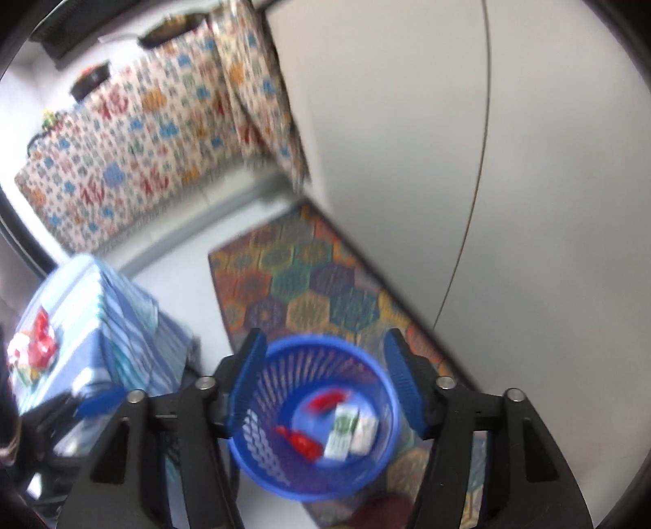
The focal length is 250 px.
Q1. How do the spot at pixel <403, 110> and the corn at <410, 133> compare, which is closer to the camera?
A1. I'd need a view that shows the corn, and this one doesn't.

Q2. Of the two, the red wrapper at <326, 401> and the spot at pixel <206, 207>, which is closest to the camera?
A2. Looks like the red wrapper at <326, 401>.

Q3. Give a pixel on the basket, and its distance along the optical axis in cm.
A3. <261, 440>, 34 centimetres

